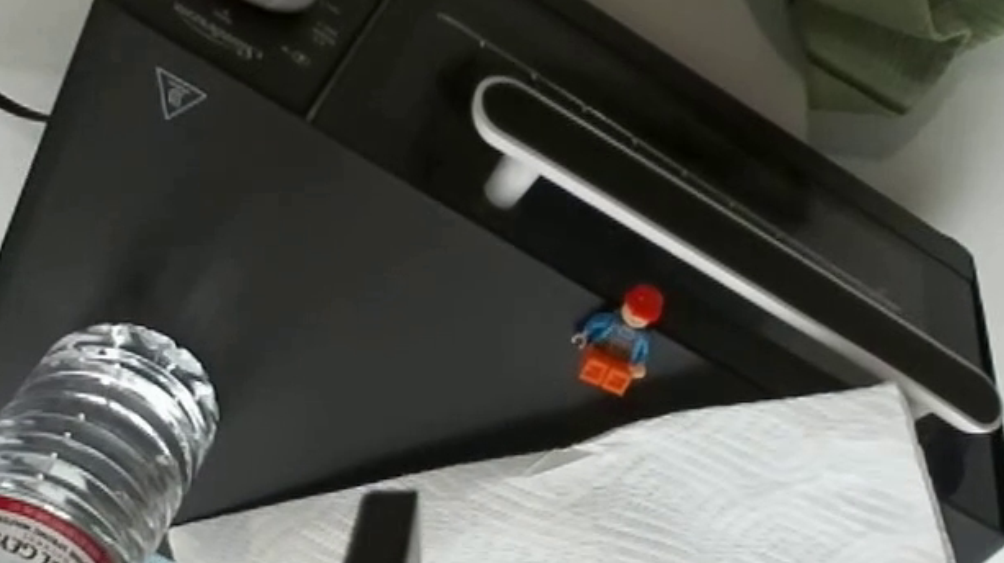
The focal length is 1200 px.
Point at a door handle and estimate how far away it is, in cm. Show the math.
Location: (554, 149)
Edge pixels: (474, 123), (998, 424)
Size in the image = √((998 − 474)² + (424 − 123)²) = 604 px
Physical size ≈ 19.6 cm
Distance = focal length × physical size / size in the image = 1200 × 19.6 / 604 = 38.9 cm
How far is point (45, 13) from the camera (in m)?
0.566
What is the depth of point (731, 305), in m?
0.417
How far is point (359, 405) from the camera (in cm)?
42.4
